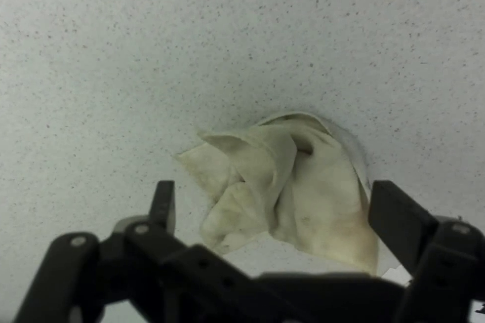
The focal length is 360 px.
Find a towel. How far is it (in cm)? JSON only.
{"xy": [276, 170], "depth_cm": 29.4}
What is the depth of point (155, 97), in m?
0.308
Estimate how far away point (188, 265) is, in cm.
9.1
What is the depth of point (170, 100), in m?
0.309
